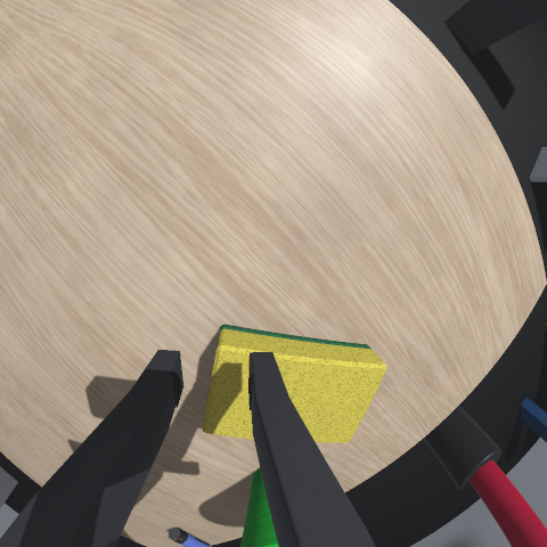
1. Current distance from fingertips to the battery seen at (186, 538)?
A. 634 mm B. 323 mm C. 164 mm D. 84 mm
B
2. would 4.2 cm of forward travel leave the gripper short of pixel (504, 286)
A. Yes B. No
A
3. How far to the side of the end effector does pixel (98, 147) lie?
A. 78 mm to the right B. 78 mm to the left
B
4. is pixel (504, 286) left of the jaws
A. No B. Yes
A
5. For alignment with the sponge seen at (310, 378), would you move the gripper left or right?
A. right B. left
A
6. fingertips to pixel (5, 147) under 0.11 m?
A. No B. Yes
A
